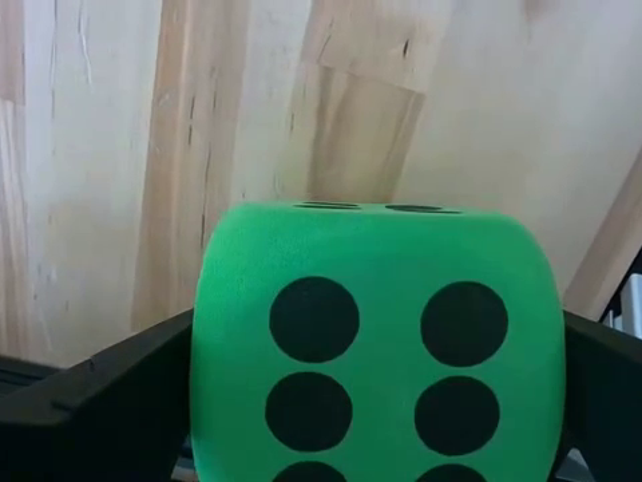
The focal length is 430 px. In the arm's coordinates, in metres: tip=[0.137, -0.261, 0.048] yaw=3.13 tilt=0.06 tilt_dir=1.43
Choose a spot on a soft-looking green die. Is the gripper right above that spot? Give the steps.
Soft-looking green die: pixel (377, 332)
Spot straight below the gripper: (375, 320)
Offset right in the picture ≈ -0.002 m
Offset up in the picture ≈ 0.014 m (as if seen from straight overhead; perspective puts the point's pixel below the landing spot)
Picture right, in the arm's axes = (cos(yaw), sin(yaw)) = (cos(3.13), sin(3.13)) = (-1.000, 0.012)
Picture up, in the arm's axes = (-sin(yaw), cos(yaw)) = (-0.012, -1.000)
Move = offset right · picture right + offset up · picture up = -0.002 · (-1.000, 0.012) + 0.014 · (-0.012, -1.000) = (0.002, -0.014) m
New position = tip + move = (0.137, -0.261) + (0.002, -0.014) = (0.139, -0.275) m
Length of the move = √(0.002² + (-0.014)²) = 0.014 m
Lined up (within 0.02 m)? 0.014 < 0.02, so yes
